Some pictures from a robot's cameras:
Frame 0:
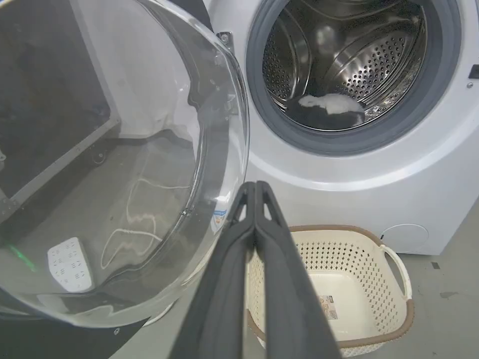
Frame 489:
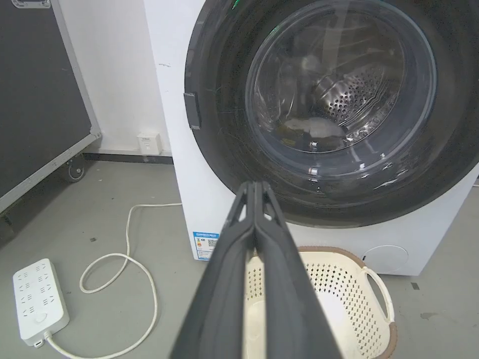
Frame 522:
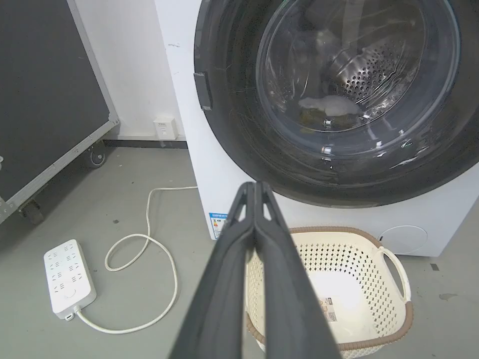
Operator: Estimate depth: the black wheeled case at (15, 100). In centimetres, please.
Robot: 74.2 cm
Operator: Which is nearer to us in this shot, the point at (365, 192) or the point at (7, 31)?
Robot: the point at (365, 192)
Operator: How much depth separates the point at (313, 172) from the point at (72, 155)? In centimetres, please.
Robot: 51.3 cm
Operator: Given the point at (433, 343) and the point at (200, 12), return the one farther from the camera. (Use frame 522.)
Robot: the point at (433, 343)
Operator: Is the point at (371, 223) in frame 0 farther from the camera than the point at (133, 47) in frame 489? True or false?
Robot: false
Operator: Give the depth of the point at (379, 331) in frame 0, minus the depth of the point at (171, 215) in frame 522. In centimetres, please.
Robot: -40.0 cm
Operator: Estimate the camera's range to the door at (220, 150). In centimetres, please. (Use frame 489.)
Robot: 45.6 cm
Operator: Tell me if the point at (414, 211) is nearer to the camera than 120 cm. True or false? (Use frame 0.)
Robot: true
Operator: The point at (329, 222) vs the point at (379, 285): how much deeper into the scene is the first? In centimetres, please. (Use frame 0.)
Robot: 8.8 cm
